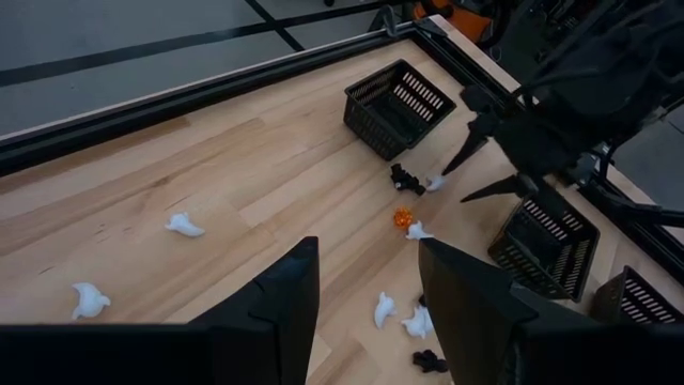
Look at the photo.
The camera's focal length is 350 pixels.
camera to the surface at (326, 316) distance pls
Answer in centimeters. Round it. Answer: From the viewpoint of this photo, the surface at (326, 316) is 33 centimeters away.
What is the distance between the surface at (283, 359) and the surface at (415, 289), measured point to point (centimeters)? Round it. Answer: The direct distance between the surface at (283, 359) and the surface at (415, 289) works out to 34 centimeters.
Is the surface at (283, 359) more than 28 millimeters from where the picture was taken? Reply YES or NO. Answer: YES
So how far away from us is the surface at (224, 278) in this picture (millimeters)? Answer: The estimated depth of the surface at (224, 278) from the camera is 312 millimeters.
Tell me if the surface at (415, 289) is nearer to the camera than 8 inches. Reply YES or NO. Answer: NO
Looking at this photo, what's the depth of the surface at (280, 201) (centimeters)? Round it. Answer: The camera sees the surface at (280, 201) at a depth of 38 centimeters.
